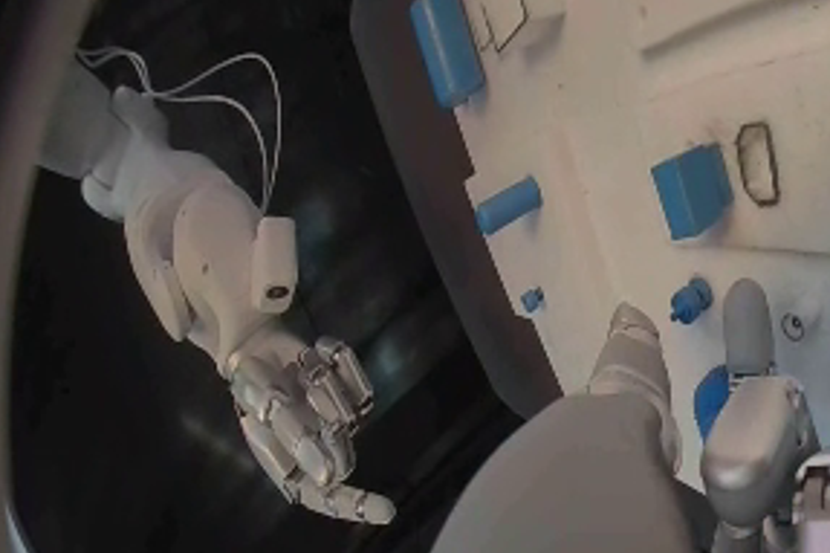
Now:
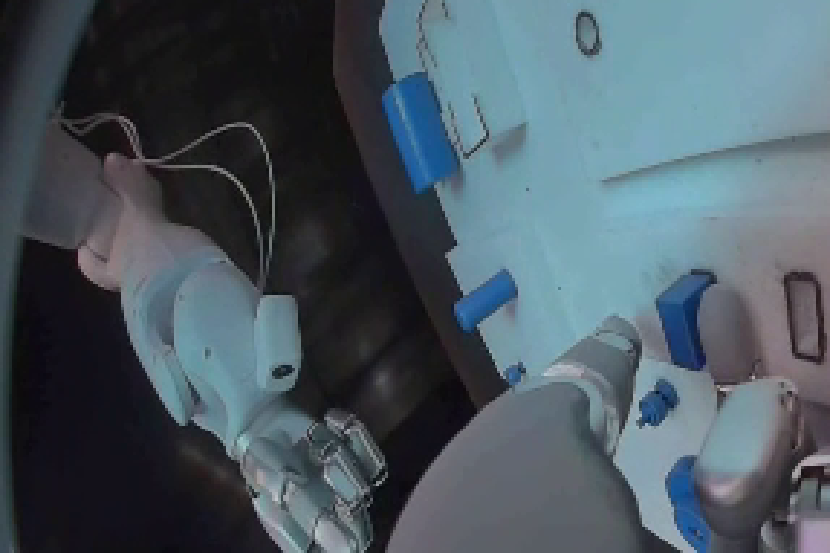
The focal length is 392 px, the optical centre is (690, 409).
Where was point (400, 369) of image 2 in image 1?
[407, 343]
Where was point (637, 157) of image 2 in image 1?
[689, 12]
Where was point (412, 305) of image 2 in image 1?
[420, 276]
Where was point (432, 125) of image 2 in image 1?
[459, 37]
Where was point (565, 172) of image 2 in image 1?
[604, 54]
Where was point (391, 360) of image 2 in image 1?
[398, 331]
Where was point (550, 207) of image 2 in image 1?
[584, 98]
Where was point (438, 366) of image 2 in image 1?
[445, 339]
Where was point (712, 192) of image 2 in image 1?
[766, 45]
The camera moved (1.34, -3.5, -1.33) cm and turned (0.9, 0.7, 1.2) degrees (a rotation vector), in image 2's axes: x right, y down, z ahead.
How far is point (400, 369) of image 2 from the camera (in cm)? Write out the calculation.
In image 1: (407, 343)
Lens distortion: too large to triangulate
Estimated depth ≈ 105.1 cm
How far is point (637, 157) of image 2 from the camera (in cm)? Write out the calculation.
In image 1: (689, 12)
Lens distortion: too large to triangulate
Estimated depth ≈ 11.6 cm
